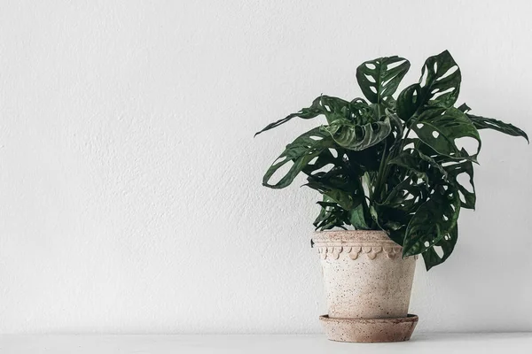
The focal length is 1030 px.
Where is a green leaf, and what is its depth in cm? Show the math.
Position in the image: (316, 111)
Opposite edges: (255, 133), (348, 102)
Span in pixels = sqrt((348 - 255)^2 + (133 - 102)^2) = 98 px
Real span ≈ 16.3 cm
Depth = focal length * real span / span in pixels = 1030 * 16.3 / 98 = 171.3 cm
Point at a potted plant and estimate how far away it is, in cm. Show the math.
Position in the image: (385, 188)
Opposite edges: (353, 340), (409, 64)
Span in pixels = sqrt((409 - 353)^2 + (340 - 64)^2) = 282 px
Real span ≈ 47.1 cm
Depth = focal length * real span / span in pixels = 1030 * 47.1 / 282 = 172.0 cm
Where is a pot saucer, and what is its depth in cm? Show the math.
Position in the image: (369, 329)
Opposite edges: (324, 328), (415, 327)
Span in pixels = sqrt((415 - 324)^2 + (328 - 327)^2) = 91 px
Real span ≈ 15.1 cm
Depth = focal length * real span / span in pixels = 1030 * 15.1 / 91 = 170.9 cm
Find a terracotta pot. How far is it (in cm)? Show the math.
Position in the image: (364, 281)
Opposite edges: (341, 230), (391, 341)
Span in pixels = sqrt((391 - 341)^2 + (341 - 230)^2) = 122 px
Real span ≈ 20.3 cm
Depth = focal length * real span / span in pixels = 1030 * 20.3 / 122 = 171.4 cm
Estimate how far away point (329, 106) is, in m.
1.72
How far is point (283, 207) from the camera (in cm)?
193.9
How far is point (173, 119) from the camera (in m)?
1.95
